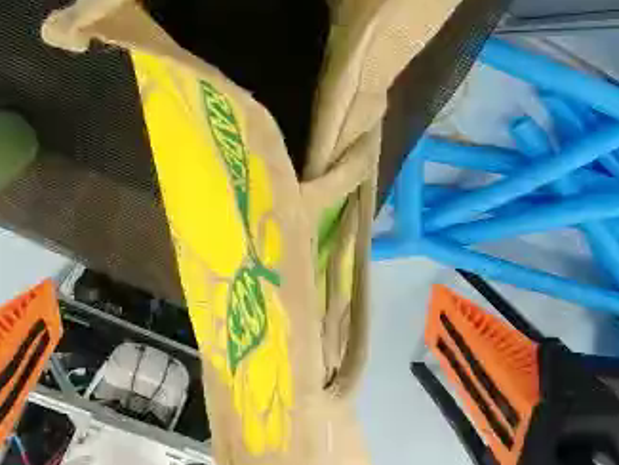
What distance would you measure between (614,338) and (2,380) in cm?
175.9

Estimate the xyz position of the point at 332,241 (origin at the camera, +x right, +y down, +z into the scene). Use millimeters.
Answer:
(12, 4, 279)

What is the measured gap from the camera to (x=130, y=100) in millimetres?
461

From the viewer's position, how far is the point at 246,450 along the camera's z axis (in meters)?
0.385

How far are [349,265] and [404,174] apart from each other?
85.3 cm

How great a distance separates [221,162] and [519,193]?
97.6 cm

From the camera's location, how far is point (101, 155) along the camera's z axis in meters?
0.481

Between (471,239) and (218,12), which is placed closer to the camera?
(218,12)

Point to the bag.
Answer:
(239, 237)

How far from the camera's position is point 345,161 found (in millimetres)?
237

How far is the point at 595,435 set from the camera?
0.129 meters

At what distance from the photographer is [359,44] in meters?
0.211

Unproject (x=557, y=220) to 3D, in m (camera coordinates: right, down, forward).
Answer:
(0.574, -0.034, 1.161)

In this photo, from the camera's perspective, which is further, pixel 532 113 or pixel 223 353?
pixel 532 113

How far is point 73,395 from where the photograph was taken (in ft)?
2.336

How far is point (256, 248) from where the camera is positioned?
0.312 meters

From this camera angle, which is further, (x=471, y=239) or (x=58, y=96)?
(x=471, y=239)

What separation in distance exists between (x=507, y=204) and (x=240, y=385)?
983 mm
